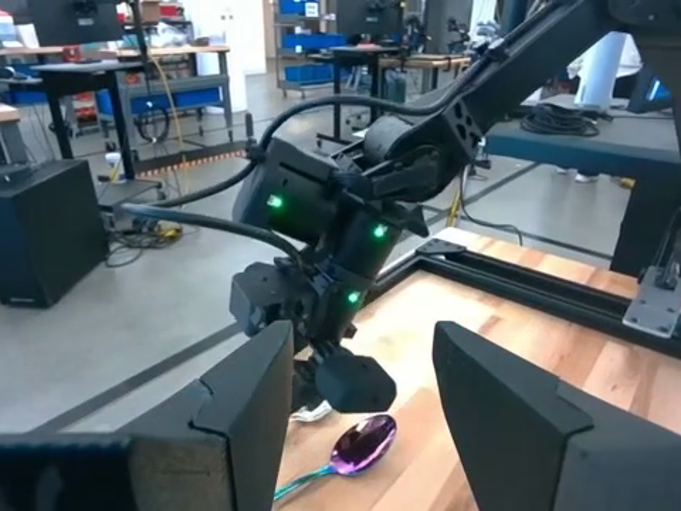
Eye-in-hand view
<question>How far is point (57, 400) from me, looking through this camera?</question>
<answer>about 1.57 m</answer>
<question>Quick one: point (495, 205) or point (263, 385), which is farther out from the camera?</question>
<answer>point (495, 205)</answer>
<question>Can you measure point (263, 385) to point (389, 36)?</question>
<answer>about 4.86 m</answer>
<question>camera to point (389, 36) distance pls</question>
<answer>about 4.42 m</answer>
